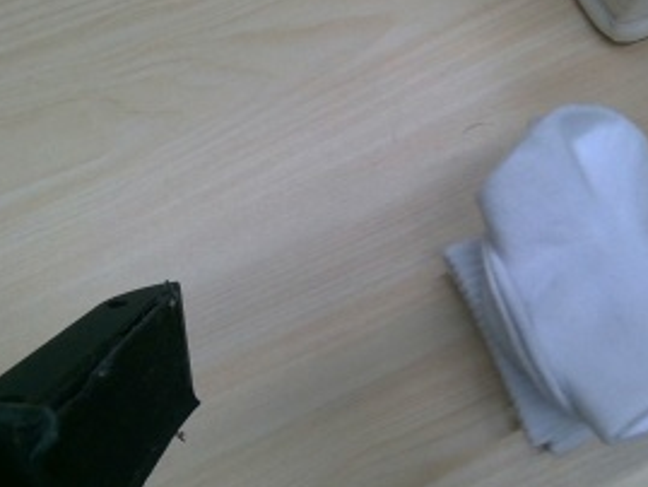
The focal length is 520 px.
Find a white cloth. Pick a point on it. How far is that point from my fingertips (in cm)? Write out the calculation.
Where the fingertips would meet: pixel (439, 309), depth: about 11.4 cm
White cloth: pixel (574, 276), depth: about 15.4 cm
Ahead = object depth - fingertip depth = 15.4 - 11.4 = 4.0 cm
Right of the fingertips: about 4.3 cm
Down from the fingertips: about -0.7 cm
Distance = sqrt(ahead^2 + right^2 + down^2) = sqrt(4.0^2 + 4.3^2 + (-0.7)^2) = 5.9 cm
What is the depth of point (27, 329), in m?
0.188
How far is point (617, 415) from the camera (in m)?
0.145
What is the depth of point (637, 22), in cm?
21.0
